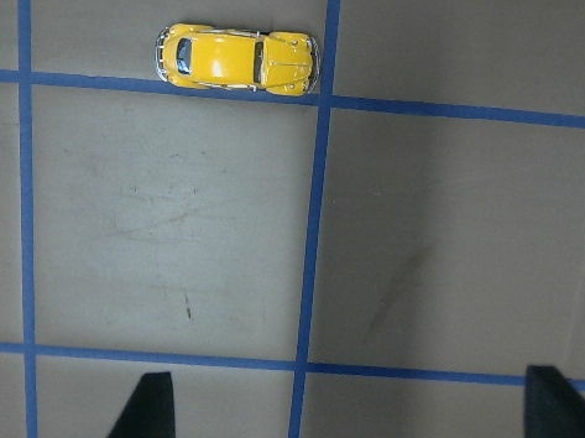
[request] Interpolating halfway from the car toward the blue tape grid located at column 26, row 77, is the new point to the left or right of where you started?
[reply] left
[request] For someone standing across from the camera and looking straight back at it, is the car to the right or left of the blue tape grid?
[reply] left
